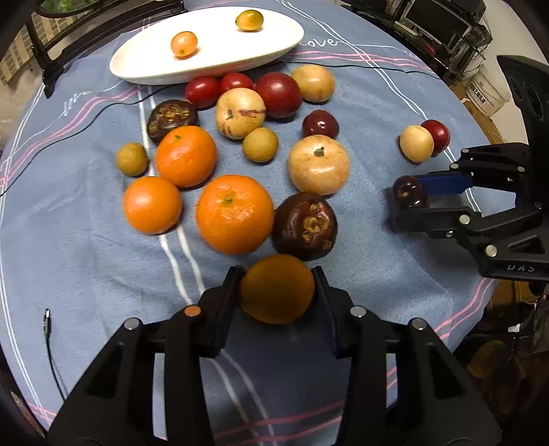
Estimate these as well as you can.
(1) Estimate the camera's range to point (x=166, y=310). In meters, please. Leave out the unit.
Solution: 0.111
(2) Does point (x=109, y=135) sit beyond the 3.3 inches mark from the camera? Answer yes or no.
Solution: Yes
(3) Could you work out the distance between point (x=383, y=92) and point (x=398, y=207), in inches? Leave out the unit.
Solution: 6.9
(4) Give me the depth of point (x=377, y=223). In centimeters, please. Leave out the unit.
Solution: 14.5
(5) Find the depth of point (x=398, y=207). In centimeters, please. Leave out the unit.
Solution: 12.9
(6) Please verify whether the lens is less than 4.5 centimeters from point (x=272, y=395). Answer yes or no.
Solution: No
